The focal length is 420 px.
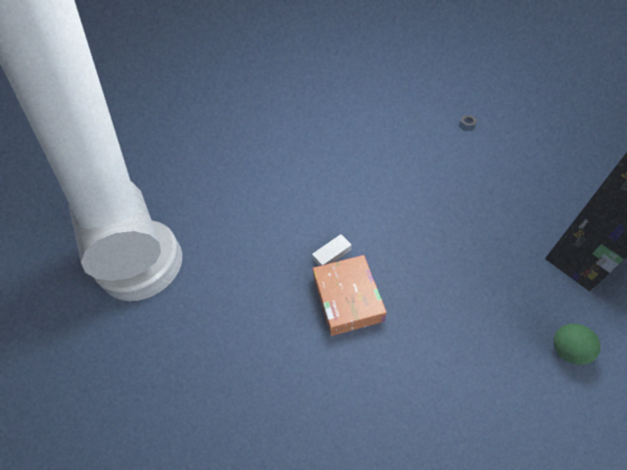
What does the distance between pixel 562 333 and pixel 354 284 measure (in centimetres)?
24.7

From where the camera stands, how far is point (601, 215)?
0.472m

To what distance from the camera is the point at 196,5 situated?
1.034 meters

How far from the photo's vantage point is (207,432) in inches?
18.66

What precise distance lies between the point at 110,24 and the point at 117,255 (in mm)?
771

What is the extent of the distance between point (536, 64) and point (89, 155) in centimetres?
82.5

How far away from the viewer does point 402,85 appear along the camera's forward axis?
2.663 feet

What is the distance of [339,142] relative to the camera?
73.1cm

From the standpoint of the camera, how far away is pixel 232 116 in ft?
2.580

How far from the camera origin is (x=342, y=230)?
62.3cm

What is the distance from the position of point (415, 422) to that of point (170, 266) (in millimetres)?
366

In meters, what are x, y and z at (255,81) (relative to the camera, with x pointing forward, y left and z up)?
(0.843, 0.118, 0.309)

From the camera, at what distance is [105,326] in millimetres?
555

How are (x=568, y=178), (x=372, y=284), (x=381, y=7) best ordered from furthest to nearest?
(x=381, y=7) → (x=568, y=178) → (x=372, y=284)

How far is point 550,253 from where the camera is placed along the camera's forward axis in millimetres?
564

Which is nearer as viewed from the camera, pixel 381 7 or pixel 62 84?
pixel 62 84

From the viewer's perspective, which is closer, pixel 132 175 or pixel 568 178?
pixel 568 178

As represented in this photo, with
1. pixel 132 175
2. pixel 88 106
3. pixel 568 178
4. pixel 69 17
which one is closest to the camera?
pixel 69 17

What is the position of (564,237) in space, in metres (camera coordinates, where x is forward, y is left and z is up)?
(0.530, -0.318, -0.003)

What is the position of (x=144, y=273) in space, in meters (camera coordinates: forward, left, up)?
(0.558, 0.225, -0.052)

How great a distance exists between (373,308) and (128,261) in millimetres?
309

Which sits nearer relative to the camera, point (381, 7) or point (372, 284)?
point (372, 284)

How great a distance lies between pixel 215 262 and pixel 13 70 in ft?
1.099
